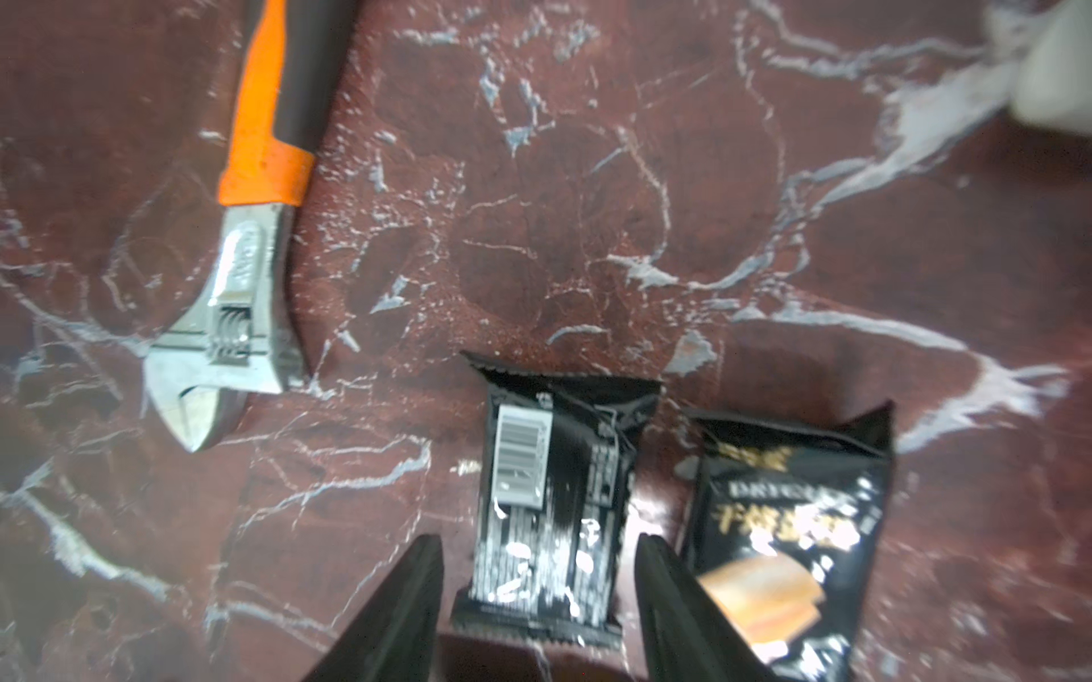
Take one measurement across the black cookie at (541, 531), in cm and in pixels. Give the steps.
Real size ~ 7.9 cm
Edge pixels: (526, 639), (564, 374)
Size in pixels = sqrt((564 - 526)**2 + (639 - 374)**2) = 268 px
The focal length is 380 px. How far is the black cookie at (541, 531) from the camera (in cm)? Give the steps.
Depth = focal length * real size / size in pixels = 380 * 7.9 / 268 = 11.2 cm
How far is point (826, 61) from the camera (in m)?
0.092
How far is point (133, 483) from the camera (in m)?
0.162
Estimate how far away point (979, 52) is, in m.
0.086
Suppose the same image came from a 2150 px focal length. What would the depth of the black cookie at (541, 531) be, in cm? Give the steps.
Depth = focal length * real size / size in pixels = 2150 * 7.9 / 268 = 63.4 cm
